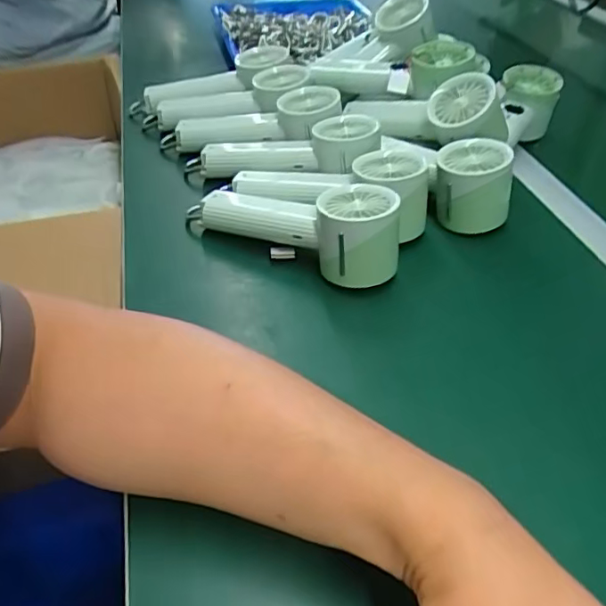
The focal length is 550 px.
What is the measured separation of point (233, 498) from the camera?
262mm

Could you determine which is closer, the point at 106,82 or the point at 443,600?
the point at 443,600

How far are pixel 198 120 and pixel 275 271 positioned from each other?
0.23 meters

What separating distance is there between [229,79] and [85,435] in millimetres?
457

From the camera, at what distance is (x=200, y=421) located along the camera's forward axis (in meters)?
0.26

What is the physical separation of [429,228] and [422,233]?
0.01m

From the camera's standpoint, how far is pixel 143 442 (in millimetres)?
263

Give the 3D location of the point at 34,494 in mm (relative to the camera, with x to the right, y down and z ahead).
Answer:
(-393, 280, 804)

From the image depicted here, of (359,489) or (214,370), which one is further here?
(214,370)

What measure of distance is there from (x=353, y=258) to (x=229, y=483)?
207 mm

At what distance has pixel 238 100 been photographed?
58.9 cm

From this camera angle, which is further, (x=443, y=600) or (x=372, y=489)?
(x=372, y=489)

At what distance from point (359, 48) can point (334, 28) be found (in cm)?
11.3

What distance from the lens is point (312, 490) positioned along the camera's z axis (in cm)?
23.7

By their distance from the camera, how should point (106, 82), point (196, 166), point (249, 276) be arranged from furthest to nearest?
point (106, 82)
point (196, 166)
point (249, 276)

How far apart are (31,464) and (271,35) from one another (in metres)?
0.69

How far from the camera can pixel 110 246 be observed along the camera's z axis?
0.62m

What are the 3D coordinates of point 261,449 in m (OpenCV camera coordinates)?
(-0.019, 0.066, 0.247)

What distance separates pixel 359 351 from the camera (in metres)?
0.41

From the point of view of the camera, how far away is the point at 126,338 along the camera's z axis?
0.978ft

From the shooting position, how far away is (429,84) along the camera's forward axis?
0.54m

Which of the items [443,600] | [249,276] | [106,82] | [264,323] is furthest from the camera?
[106,82]

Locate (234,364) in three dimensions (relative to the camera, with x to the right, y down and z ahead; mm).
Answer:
(-34, 31, 277)
